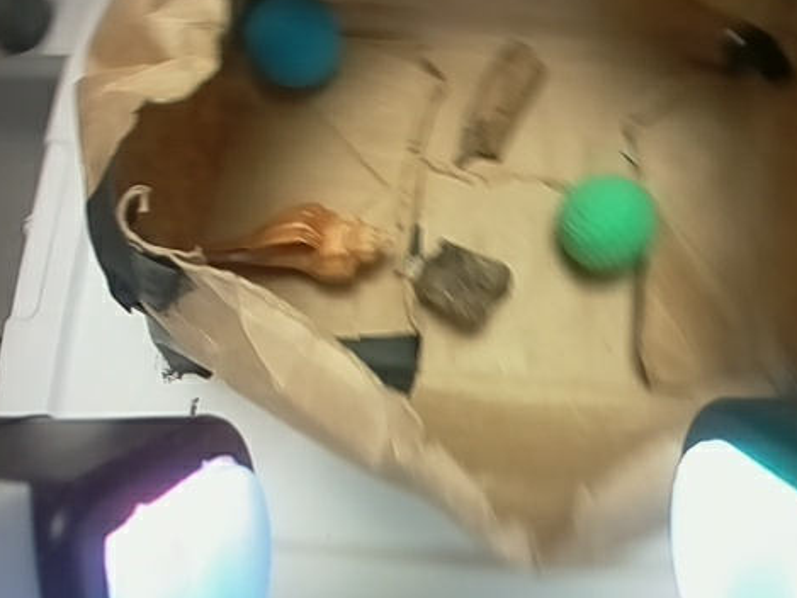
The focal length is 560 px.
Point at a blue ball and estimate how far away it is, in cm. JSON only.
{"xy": [291, 39], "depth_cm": 23.2}
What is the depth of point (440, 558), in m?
0.218
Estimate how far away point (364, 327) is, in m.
0.235
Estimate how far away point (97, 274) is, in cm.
23.6
